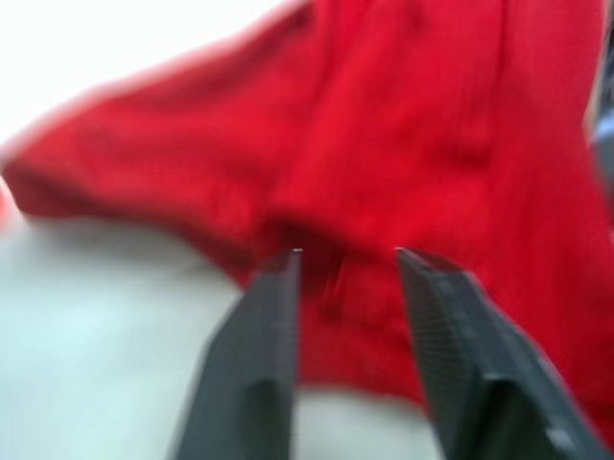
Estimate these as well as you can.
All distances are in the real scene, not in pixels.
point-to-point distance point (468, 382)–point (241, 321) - 0.039 m.
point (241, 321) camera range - 0.067 m.
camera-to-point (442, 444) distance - 0.068 m.
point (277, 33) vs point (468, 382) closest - Point (468, 382).
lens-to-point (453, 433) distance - 0.064 m.
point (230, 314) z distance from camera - 0.069 m.
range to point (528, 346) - 0.061 m.
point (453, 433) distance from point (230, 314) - 0.044 m.
